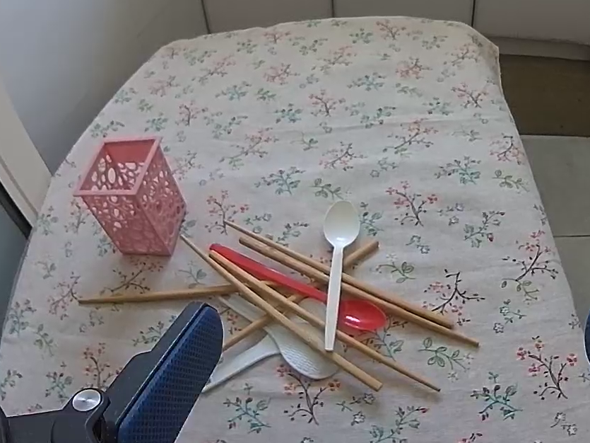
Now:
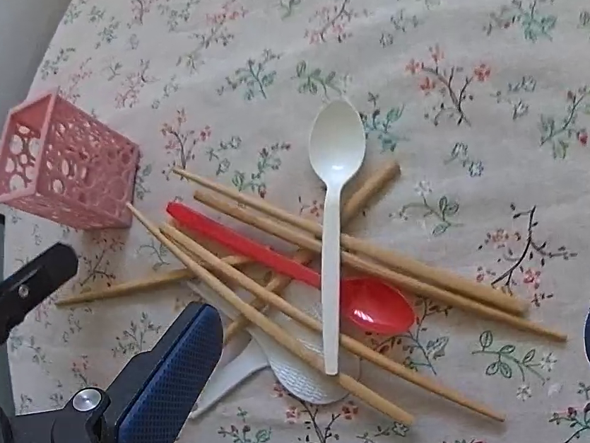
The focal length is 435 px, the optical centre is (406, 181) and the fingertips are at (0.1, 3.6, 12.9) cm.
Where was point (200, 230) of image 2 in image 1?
[238, 263]
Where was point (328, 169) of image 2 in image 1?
[335, 239]
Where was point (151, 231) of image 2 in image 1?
[201, 257]
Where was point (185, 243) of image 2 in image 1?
[230, 267]
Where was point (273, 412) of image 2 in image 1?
[274, 387]
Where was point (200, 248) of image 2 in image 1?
[242, 271]
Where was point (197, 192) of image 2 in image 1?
[241, 238]
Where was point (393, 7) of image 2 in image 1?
[380, 156]
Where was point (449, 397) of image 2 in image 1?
[408, 374]
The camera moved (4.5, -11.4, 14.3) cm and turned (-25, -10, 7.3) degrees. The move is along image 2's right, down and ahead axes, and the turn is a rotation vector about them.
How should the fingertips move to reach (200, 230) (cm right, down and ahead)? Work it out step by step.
Same point in image 1: (238, 263)
Lens distortion: significant, but it mostly cancels in the depth
Without the rotation = (238, 263) rotated by (25, 10, -7.3) degrees = (320, 86)
Parallax in y = 86 - 230 = -144 px
Pixels from centre = 86 - 181 = -95 px
Depth = (focal length × move down - pixels from centre × move ahead) / parallax = (435 × (-11.4) - (-95) × 14.3) / (-144) = (-4959 - (-1358.5)) / (-144) = -3600.5 / (-144) = 25.0 cm
Right of the camera ≈ -13.0 cm
Down from the camera ≈ 3.1 cm
From the fingertips = (right, down, depth) - fingertips = (-13.0, 3.1, 25.0) - (0.1, 3.6, 12.9) = (-13.1, -0.5, 12.1) cm
Is that point where the fingertips would close? no
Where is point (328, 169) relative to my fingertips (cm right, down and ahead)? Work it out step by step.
Same point in image 1: (335, 239)
Lens distortion: small
Without the rotation = (335, 239) rotated by (25, 10, -7.3) degrees = (407, 49)
Parallax in y = 49 - 169 = -120 px
Pixels from centre = 49 - 181 = -132 px
Depth = (focal length × move down - pixels from centre × move ahead) / parallax = (435 × (-11.4) - (-132) × 14.3) / (-120) = (-4959 - (-1887.6)) / (-120) = -3071.4 / (-120) = 25.6 cm
Right of the camera = (x - centre x) × depth / focal length = (328 - 406) × 25.6 / 435 = -4.6 cm
Down from the camera = (y - centre y) × depth / focal length = (169 - 181) × 25.6 / 435 = -0.7 cm
From the fingertips = (right, down, depth) - fingertips = (-4.6, -0.7, 25.6) - (0.1, 3.6, 12.9) = (-4.7, -4.3, 12.7) cm
Is that point where the fingertips would close? no
